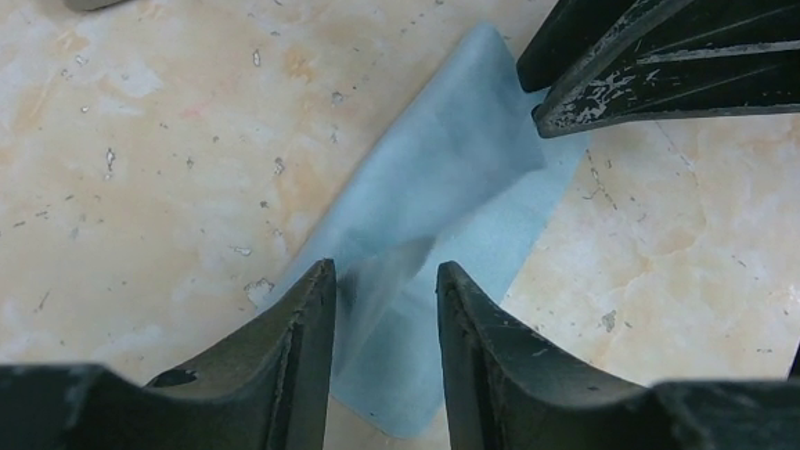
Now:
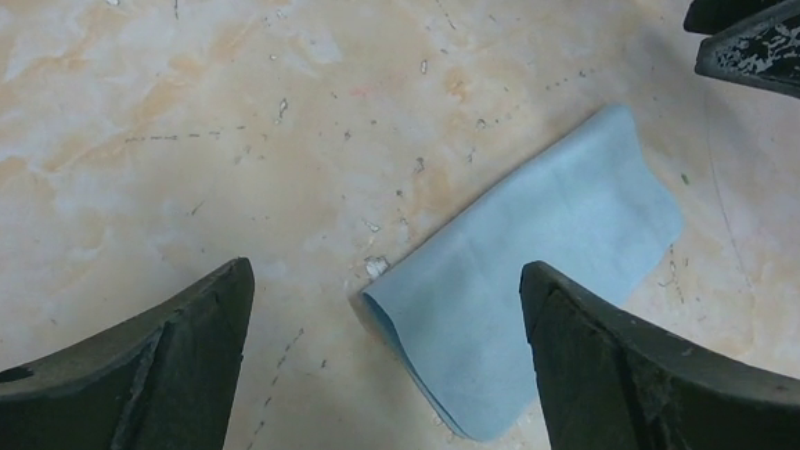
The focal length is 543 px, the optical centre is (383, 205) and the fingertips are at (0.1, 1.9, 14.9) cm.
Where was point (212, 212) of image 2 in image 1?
[62, 299]
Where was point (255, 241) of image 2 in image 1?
[118, 312]
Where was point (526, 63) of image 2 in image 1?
[372, 12]
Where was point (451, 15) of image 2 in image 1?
out of view
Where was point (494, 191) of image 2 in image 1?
[364, 168]
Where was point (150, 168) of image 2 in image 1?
out of view
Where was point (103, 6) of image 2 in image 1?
out of view
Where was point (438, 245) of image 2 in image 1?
[314, 249]
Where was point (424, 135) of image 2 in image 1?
[275, 131]
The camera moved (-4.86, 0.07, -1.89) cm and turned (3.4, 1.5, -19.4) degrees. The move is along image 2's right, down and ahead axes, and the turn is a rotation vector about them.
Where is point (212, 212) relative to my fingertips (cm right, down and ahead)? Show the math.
Match in image 1: (62, 299)
Lens distortion: small
Without the rotation = (62, 299) rotated by (-3.4, -1.5, 19.4) degrees = (22, 216)
Disparity in x = 22 - 212 = -190 px
Pixels from centre = 22 - 383 = -361 px
Depth = (focal length · move right - pixels from centre · move ahead) / disparity = (543 · (-4.86) - (-361) · (-1.89)) / (-190) = (-2638.98 - 682.29) / (-190) = -3321.27 / (-190) = 17.5 cm
Right of the camera = (x - centre x) · depth / focal length = (212 - 383) · 17.5 / 543 = -5.5 cm
Down from the camera = (y - centre y) · depth / focal length = (212 - 205) · 17.5 / 543 = 0.2 cm
From the fingertips = (right, down, depth) - fingertips = (-5.5, 0.2, 17.5) - (0.1, 1.9, 14.9) = (-5.6, -1.7, 2.6) cm
Would closing now pinch that exact spot? no
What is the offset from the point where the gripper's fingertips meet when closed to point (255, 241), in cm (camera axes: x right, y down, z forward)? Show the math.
Match in image 1: (118, 312)
Lens distortion: small
Without the rotation = (118, 312) rotated by (-3.4, -1.5, 19.4) degrees = (71, 248)
Disparity in x = 71 - 255 = -184 px
Pixels from centre = 71 - 383 = -312 px
Depth = (focal length · move right - pixels from centre · move ahead) / disparity = (543 · (-4.86) - (-312) · (-1.89)) / (-184) = (-2638.98 - 589.68) / (-184) = -3228.66 / (-184) = 17.5 cm
Right of the camera = (x - centre x) · depth / focal length = (255 - 383) · 17.5 / 543 = -4.1 cm
Down from the camera = (y - centre y) · depth / focal length = (241 - 205) · 17.5 / 543 = 1.2 cm
From the fingertips = (right, down, depth) - fingertips = (-4.1, 1.2, 17.5) - (0.1, 1.9, 14.9) = (-4.2, -0.7, 2.6) cm
Would closing now pinch that exact spot? no
